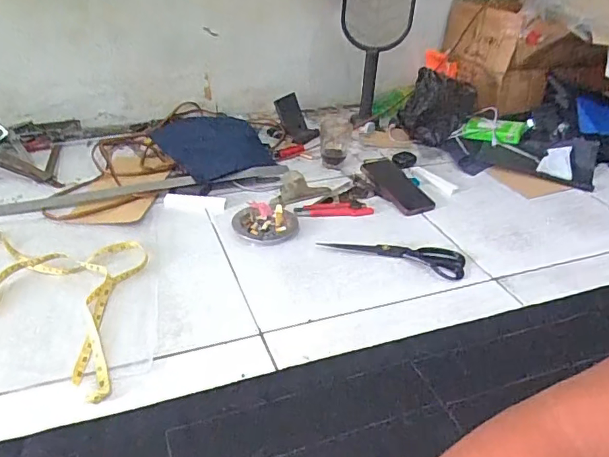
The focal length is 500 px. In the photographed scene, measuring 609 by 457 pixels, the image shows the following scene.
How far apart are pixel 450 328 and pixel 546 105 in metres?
0.890

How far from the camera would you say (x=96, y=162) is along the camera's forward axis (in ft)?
3.336

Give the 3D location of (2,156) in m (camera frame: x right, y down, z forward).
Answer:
(-0.629, -0.149, 1.010)

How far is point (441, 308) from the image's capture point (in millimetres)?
761

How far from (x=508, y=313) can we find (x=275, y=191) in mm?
479

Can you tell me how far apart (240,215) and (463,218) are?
0.430 m

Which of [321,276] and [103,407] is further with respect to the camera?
[321,276]

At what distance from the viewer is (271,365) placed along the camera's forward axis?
0.639 meters

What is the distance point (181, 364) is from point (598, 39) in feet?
3.981

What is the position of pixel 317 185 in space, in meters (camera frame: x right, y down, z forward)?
(0.025, -0.090, 1.042)

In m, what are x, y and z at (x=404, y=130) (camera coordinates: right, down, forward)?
(0.256, -0.253, 1.300)

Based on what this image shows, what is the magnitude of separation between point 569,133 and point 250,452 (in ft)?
3.755

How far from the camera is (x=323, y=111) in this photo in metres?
1.398

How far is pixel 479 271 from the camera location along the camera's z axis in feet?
2.770

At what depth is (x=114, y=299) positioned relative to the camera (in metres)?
0.705

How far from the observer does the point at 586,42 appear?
126.3 cm

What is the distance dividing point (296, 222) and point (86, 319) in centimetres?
39.2

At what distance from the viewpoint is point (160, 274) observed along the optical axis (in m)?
0.756

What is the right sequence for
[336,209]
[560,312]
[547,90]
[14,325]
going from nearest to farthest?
[14,325] → [560,312] → [336,209] → [547,90]

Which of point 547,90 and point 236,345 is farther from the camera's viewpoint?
point 547,90

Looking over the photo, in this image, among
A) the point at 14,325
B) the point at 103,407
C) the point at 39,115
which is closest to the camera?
the point at 103,407

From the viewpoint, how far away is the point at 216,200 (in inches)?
37.70

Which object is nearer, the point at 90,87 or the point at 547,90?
the point at 90,87
